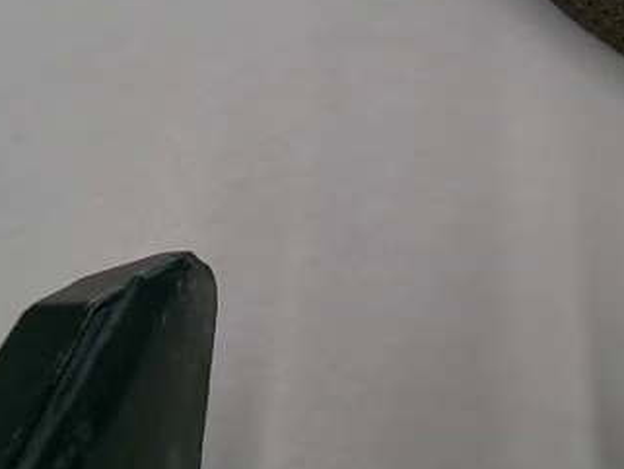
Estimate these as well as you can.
> Depth of pixel x=30, y=397 from the viewer?
(a) 6.4 cm
(b) 9.9 cm
a
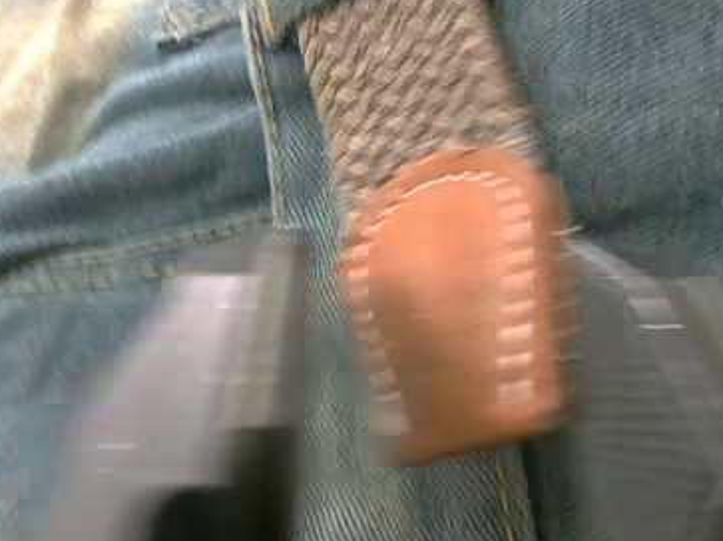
> Depth of pixel x=333, y=120 from the viewer?
(a) 11.8 cm
(b) 23.6 cm
(c) 5.9 cm
a
